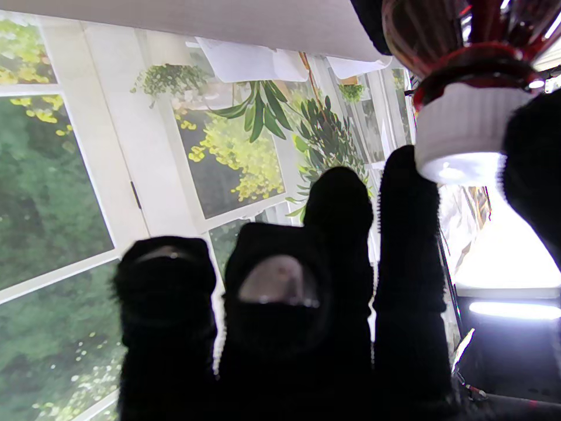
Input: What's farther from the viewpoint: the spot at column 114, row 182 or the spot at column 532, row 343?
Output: The spot at column 532, row 343.
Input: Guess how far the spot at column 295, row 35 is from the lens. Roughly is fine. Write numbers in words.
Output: Sixty-two centimetres.
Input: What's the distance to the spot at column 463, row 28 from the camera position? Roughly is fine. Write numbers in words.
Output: Eight centimetres.
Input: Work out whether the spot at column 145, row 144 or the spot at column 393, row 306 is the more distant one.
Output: The spot at column 145, row 144.
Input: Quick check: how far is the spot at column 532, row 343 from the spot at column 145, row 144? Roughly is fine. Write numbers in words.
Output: Three hundred seventeen centimetres.
